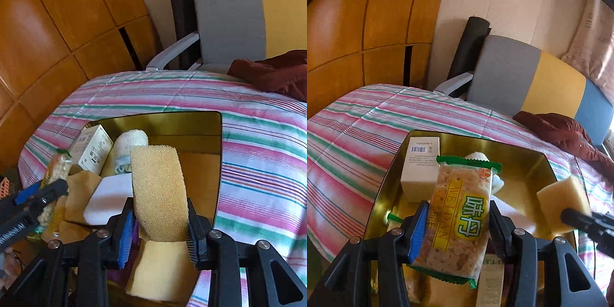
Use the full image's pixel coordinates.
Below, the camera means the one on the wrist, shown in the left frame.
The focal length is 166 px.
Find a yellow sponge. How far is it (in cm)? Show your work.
Pixel: (157, 193)
Edges: (133, 196), (186, 192)
Size in pixels = sqrt((186 - 133)**2 + (196 - 192)**2) = 53 px
Actual size ~ 3.4 cm
Distance = focal length * actual size / size in pixels = 166 * 3.4 / 53 = 10.6 cm
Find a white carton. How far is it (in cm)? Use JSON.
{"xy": [92, 147], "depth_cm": 27.3}
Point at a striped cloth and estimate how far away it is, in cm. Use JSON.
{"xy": [278, 159], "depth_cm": 19.3}
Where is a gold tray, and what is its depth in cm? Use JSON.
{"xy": [184, 120], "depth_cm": 25.3}
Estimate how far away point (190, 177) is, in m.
0.230
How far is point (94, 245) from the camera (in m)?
0.065
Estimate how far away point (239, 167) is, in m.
0.212
